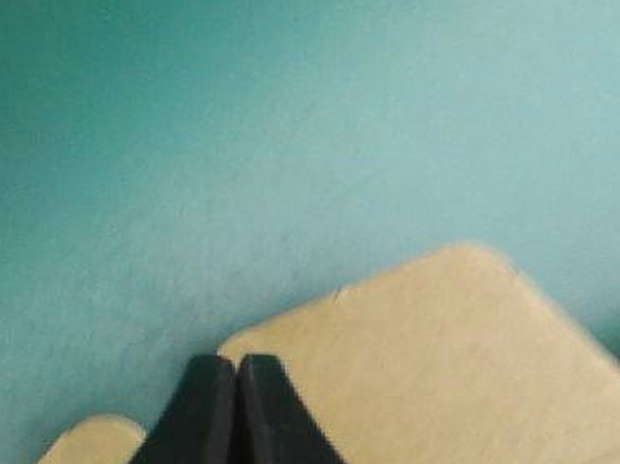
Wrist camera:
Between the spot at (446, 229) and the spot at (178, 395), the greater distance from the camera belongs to the spot at (446, 229).
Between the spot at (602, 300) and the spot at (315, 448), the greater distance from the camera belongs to the spot at (602, 300).
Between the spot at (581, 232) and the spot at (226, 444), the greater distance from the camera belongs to the spot at (581, 232).
